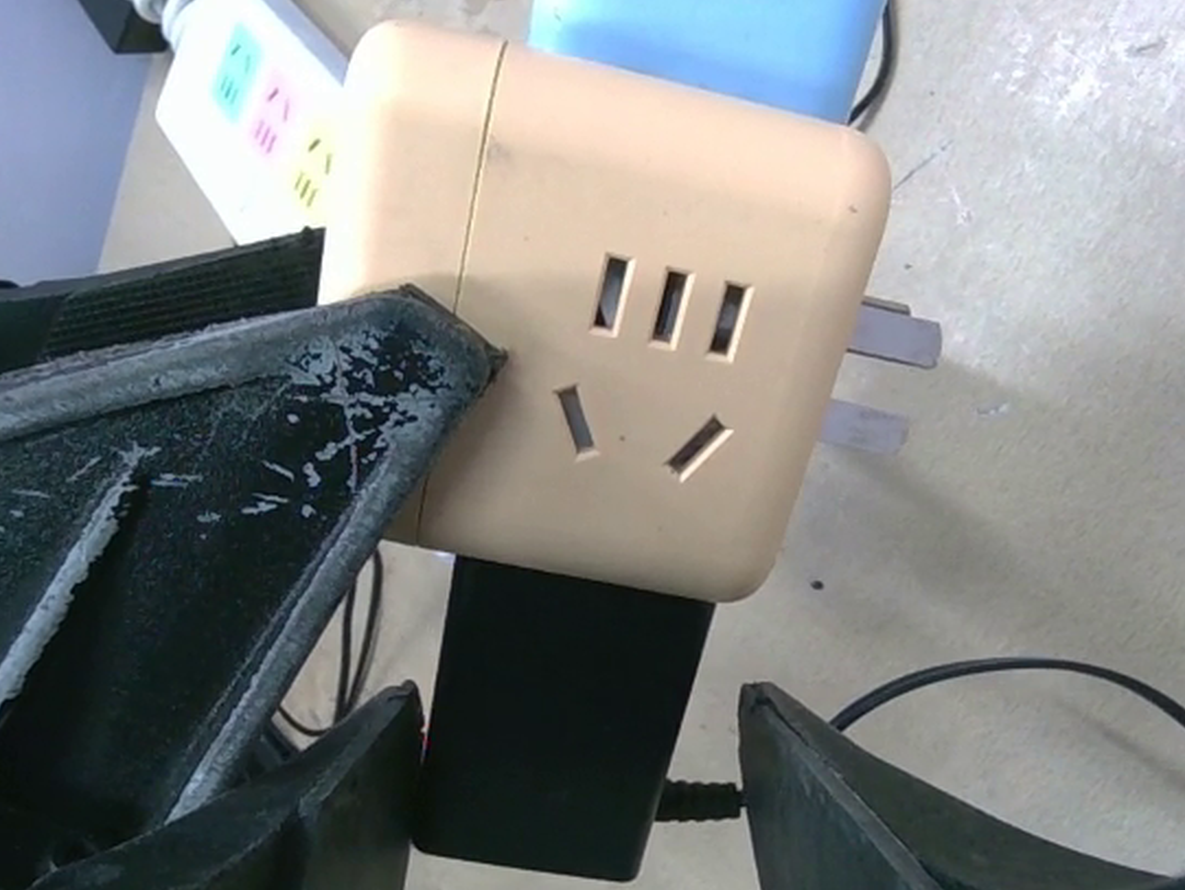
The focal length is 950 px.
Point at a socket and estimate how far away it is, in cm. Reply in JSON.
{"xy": [636, 218], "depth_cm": 9.6}
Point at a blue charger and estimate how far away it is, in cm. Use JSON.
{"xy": [758, 42], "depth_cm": 10.3}
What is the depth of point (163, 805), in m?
0.103
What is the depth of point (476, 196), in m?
0.096
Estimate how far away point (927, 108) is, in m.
0.220
